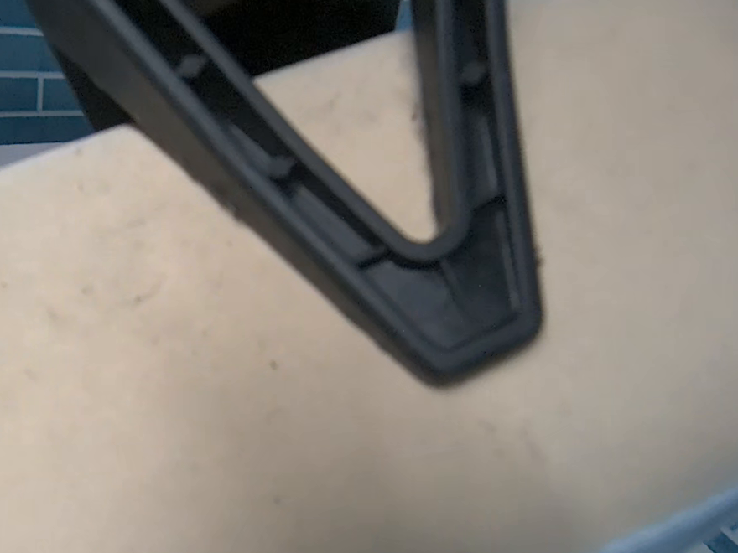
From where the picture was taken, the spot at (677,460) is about eight centimetres away.
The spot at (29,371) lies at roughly six centimetres from the camera.
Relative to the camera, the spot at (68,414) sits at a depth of six centimetres.
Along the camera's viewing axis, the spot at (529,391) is eight centimetres out.
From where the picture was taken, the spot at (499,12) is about nine centimetres away.
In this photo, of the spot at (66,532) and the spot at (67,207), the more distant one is the spot at (67,207).
